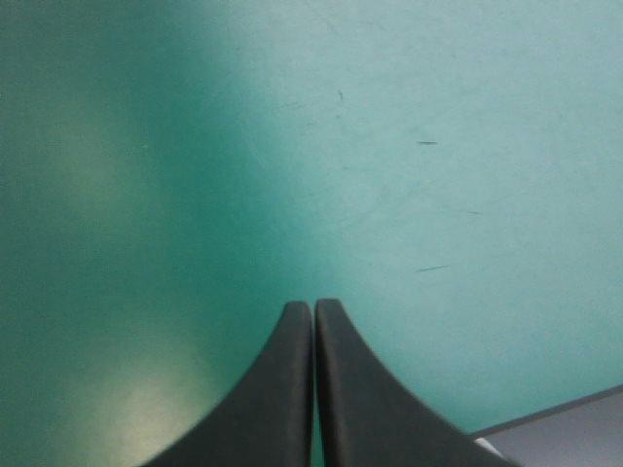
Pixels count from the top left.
In the actual world, point (46, 365) is how far from point (563, 283)? Answer: 239 mm.
Does point (46, 365) lie beyond 490 mm of the camera? (Y/N) Answer: N.
From the camera, how far is point (563, 283)? Answer: 218 mm.
which is nearer, point (434, 54) or point (28, 404) Answer: Point (28, 404).
What depth would a depth sensor at the camera report for point (100, 417)? Answer: 218 mm.
How far is point (385, 127) from where the picture was taken? Answer: 246 mm.
Depth estimate for point (288, 283), please. Answer: 227 mm.
